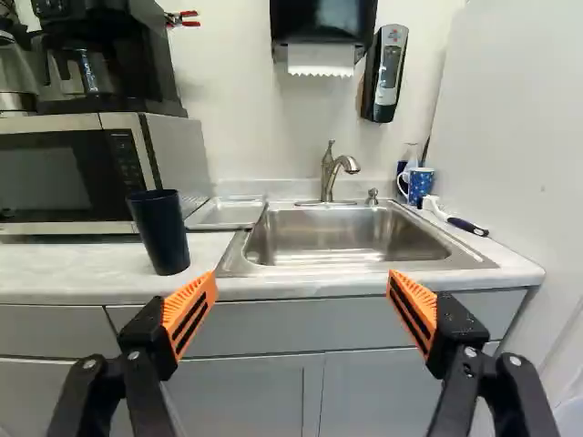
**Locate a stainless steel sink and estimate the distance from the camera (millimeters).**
465,260, 503 mm

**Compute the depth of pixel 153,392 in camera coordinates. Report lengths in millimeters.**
Approx. 89 mm

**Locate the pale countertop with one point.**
81,272

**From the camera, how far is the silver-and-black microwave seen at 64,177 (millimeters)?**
Approx. 518 mm

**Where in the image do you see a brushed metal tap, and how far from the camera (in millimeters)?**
332,176, 813 mm

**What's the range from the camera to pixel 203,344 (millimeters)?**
Approx. 495 mm

